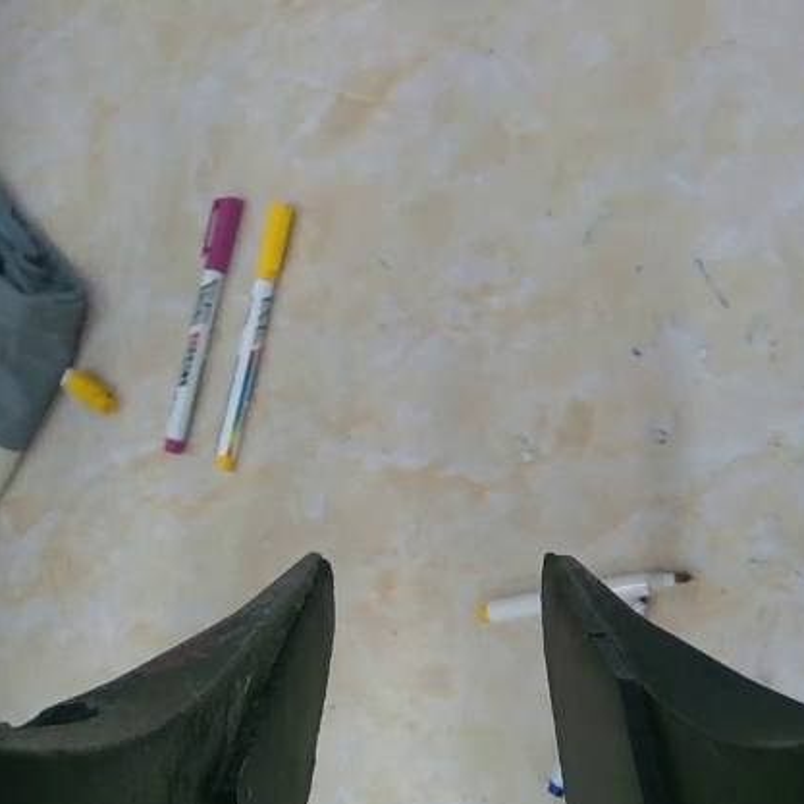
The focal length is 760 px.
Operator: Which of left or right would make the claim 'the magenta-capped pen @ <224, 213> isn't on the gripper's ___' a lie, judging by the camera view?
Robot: Left.
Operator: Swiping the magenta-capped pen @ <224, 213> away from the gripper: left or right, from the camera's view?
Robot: Left.
